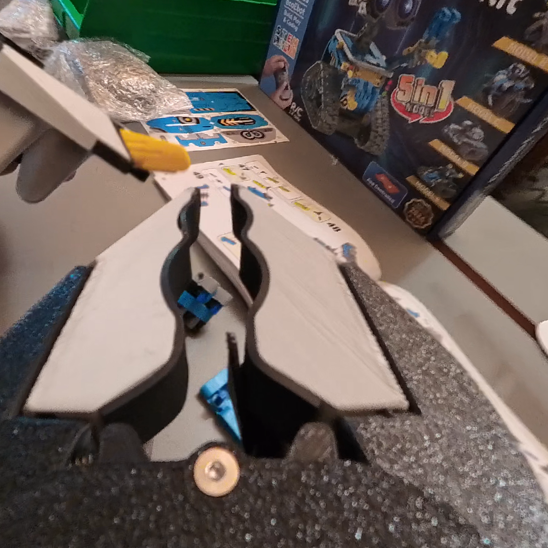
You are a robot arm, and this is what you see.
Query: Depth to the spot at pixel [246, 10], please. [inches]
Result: 17.6 inches.
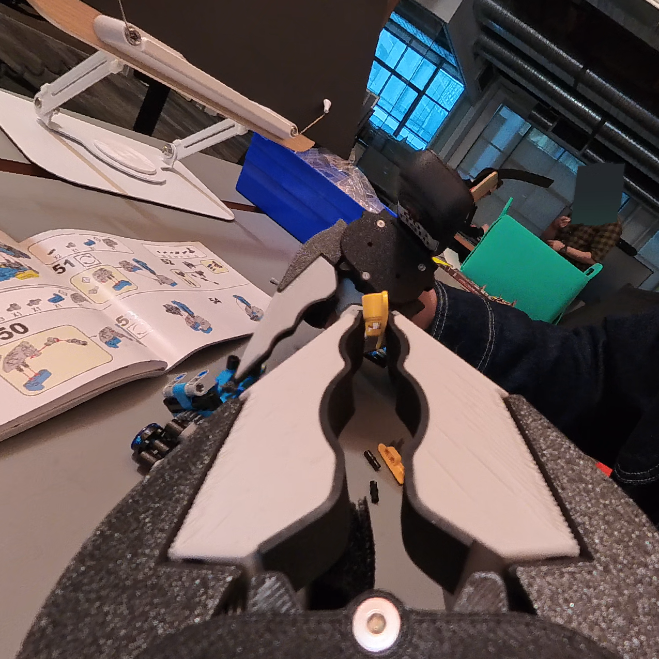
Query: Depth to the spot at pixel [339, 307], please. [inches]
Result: 12.2 inches.
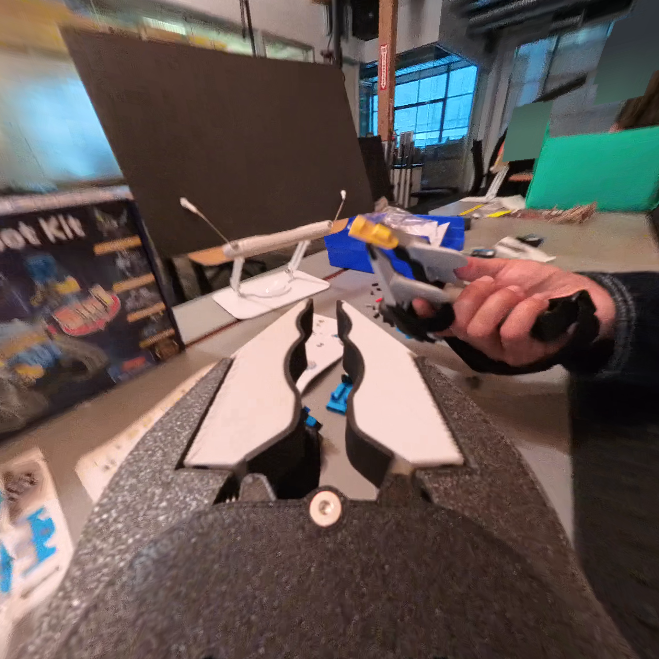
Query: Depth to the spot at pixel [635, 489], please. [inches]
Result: 7.8 inches.
